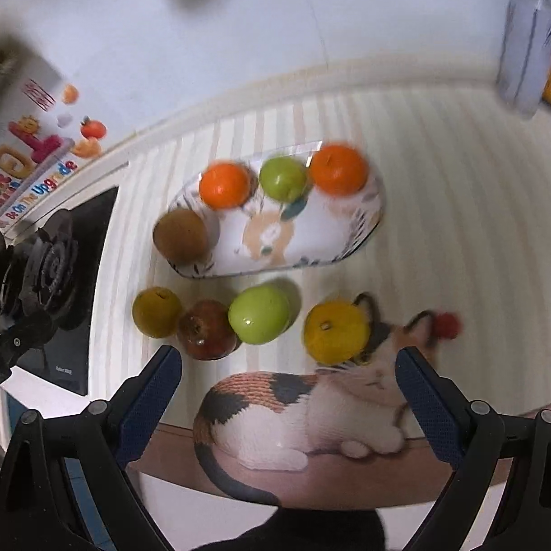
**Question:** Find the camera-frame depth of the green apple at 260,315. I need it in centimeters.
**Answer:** It's roughly 25.3 centimeters from the lens.

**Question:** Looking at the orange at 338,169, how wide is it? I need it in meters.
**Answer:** That'd be about 0.062 meters.

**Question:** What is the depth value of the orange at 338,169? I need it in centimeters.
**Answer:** The depth is 26.6 centimeters.

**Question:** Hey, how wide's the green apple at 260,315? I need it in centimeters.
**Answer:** About 5.9 centimeters across.

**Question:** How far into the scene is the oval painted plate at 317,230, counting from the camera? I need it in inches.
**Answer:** That's 12.0 inches.

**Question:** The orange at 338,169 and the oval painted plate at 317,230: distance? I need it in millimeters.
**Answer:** I'd say 72 millimeters.

